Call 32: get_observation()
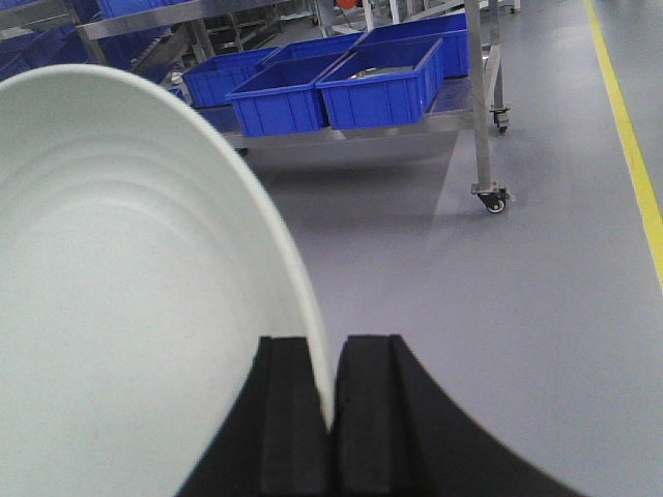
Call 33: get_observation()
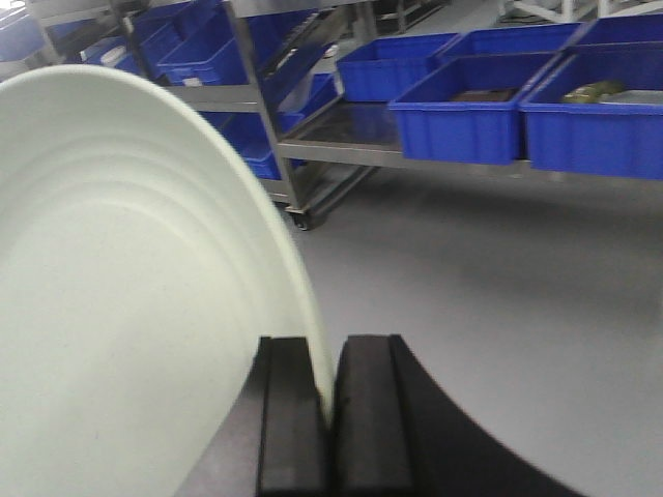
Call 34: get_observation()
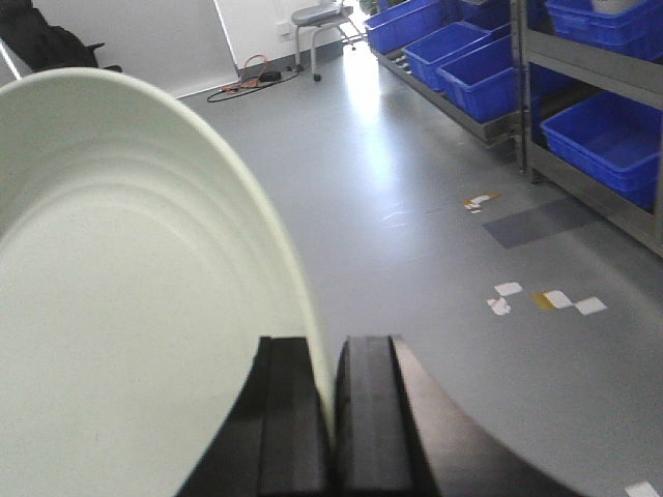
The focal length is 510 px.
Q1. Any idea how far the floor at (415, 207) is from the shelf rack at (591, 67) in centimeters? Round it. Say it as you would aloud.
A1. seventy-seven centimetres

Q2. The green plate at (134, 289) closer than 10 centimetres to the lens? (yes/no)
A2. no

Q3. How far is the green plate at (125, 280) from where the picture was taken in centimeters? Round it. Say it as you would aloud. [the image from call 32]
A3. eighteen centimetres

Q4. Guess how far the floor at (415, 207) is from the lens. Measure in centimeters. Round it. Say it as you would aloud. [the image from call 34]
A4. two hundred four centimetres

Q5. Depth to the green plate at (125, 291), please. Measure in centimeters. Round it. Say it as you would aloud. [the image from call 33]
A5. eighteen centimetres

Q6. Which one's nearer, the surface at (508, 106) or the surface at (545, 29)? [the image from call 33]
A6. the surface at (508, 106)

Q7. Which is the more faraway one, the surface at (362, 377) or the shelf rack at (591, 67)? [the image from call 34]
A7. the shelf rack at (591, 67)

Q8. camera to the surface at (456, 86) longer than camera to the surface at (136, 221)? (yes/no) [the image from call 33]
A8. yes

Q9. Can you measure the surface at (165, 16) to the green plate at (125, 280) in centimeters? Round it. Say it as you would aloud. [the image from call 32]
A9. one hundred eighty-eight centimetres

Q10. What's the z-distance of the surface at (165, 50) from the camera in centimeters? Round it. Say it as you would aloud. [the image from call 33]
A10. two hundred twenty-three centimetres

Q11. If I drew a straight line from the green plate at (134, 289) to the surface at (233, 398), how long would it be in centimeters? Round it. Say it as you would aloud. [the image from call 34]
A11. six centimetres

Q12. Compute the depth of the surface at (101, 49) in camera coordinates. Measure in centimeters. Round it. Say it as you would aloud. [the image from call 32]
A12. two hundred four centimetres

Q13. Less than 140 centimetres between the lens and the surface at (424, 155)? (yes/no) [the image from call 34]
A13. no

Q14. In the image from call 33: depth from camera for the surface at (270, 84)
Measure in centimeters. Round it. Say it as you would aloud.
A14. one hundred eighty-seven centimetres

